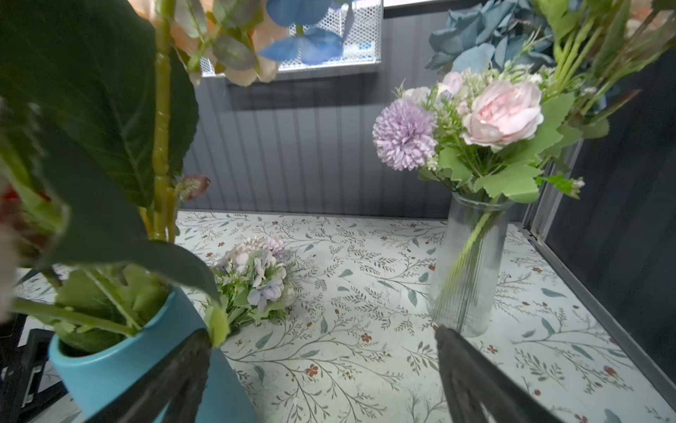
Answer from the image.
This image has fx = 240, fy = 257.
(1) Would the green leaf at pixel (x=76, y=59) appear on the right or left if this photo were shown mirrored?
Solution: right
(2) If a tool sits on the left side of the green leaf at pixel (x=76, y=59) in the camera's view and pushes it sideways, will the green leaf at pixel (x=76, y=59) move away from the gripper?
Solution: no
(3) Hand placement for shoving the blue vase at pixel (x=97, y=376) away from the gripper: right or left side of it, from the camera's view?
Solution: right
